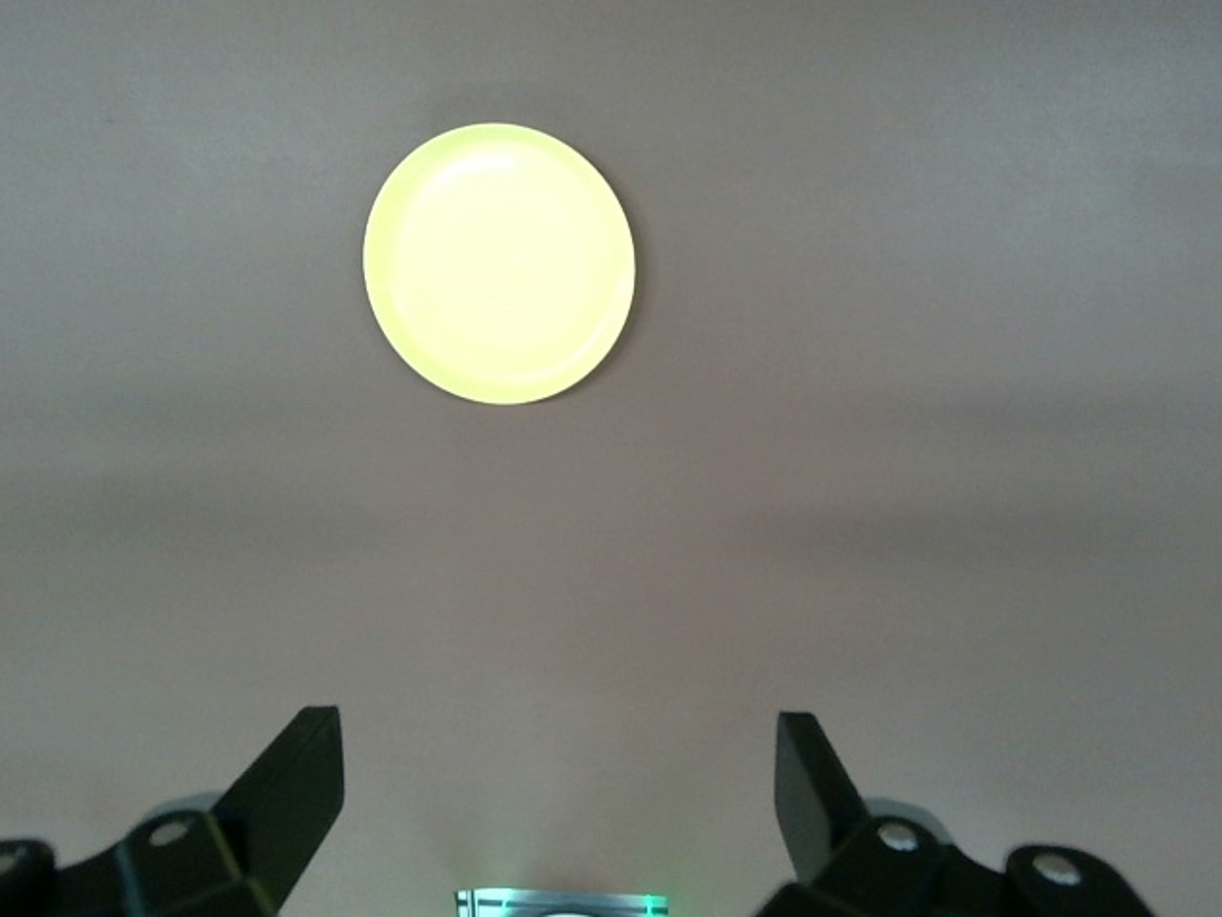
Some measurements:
the yellow plate est. width: 7.4 inches.
